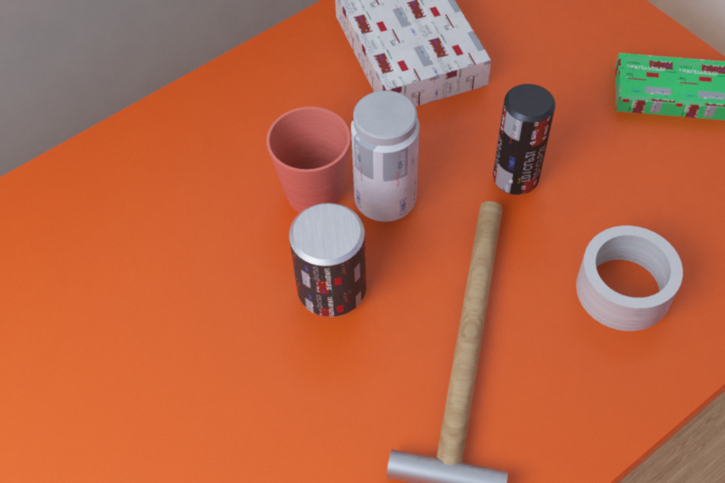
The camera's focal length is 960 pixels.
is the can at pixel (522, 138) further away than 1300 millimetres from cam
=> No.
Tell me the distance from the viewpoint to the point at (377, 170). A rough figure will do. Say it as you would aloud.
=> Nine hundred ninety-eight millimetres.
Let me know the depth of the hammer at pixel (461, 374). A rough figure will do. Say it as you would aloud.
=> Nine hundred forty-seven millimetres.
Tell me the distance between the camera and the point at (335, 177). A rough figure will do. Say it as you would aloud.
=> One thousand thirty-three millimetres.
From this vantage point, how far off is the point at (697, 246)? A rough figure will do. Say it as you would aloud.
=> One thousand fifty-four millimetres.
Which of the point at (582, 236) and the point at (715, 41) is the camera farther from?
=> The point at (715, 41).
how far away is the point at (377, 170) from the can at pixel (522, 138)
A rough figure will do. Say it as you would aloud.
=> One hundred fifty-seven millimetres.
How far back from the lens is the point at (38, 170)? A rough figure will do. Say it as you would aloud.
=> One thousand one hundred thirty-one millimetres.
